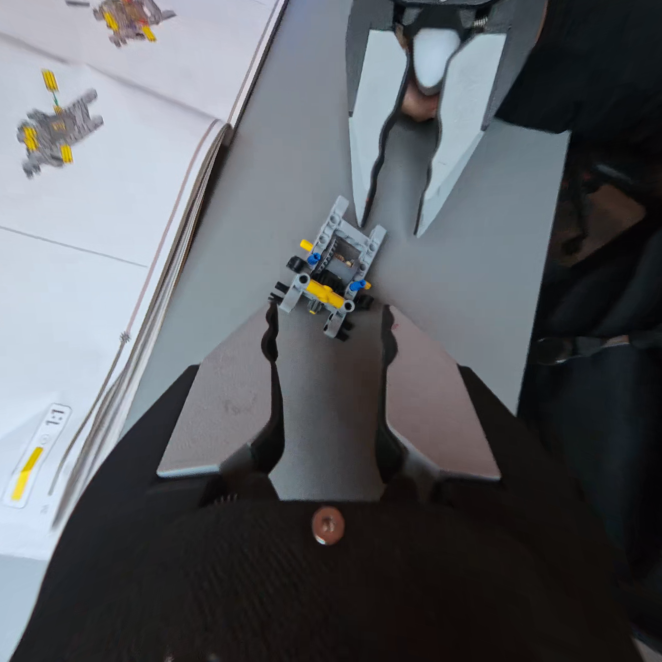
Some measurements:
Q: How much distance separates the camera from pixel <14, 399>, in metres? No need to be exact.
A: About 0.14m.
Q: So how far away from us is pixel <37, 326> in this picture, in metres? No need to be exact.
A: About 0.15m.
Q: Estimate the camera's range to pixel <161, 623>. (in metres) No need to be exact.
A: About 0.04m.
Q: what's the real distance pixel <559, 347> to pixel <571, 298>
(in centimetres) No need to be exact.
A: About 7cm.
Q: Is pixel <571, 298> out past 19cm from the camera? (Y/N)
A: Y.
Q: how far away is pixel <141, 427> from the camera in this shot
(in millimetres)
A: About 72mm.
